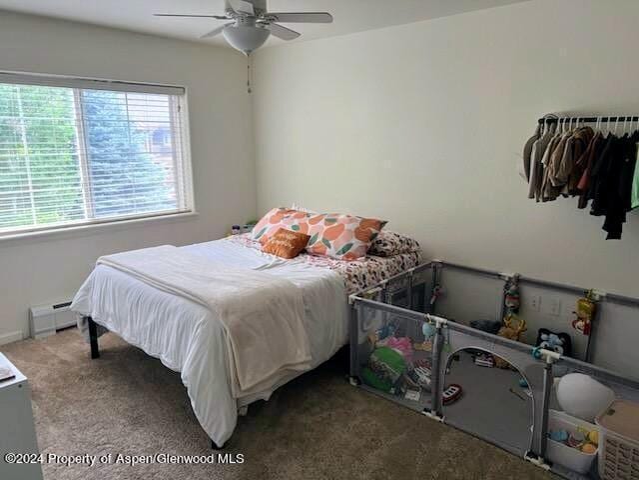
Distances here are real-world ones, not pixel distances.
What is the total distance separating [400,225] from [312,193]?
1.01 meters

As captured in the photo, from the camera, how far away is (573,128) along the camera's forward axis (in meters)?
2.86

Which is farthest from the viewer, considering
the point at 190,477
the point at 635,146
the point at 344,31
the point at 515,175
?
the point at 344,31

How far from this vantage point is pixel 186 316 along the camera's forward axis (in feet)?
7.66

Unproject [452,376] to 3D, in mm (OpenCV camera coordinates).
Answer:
(835, 854, 2855)

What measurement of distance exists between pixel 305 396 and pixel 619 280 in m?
2.09

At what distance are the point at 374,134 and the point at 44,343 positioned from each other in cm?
309

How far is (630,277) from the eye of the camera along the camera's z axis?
2820 millimetres

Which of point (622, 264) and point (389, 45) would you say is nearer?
point (622, 264)

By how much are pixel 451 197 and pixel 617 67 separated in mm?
1307

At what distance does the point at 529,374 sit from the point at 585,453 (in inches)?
15.6

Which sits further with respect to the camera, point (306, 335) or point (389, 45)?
point (389, 45)

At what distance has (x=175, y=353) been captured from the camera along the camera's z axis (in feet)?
7.80

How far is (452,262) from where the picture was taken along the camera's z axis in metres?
3.61

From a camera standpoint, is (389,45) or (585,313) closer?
(585,313)

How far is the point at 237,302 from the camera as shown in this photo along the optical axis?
2.29 metres

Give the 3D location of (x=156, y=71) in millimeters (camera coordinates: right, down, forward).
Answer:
(-1431, -1475, 3996)

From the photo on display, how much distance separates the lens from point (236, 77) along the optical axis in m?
4.61

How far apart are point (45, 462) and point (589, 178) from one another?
3.21m

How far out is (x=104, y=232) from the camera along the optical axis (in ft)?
12.7

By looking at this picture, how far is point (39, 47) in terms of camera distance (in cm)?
332

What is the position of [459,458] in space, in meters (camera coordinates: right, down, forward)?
(0.67, 1.05, 2.19)

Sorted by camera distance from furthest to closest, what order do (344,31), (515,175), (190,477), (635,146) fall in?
(344,31), (515,175), (635,146), (190,477)
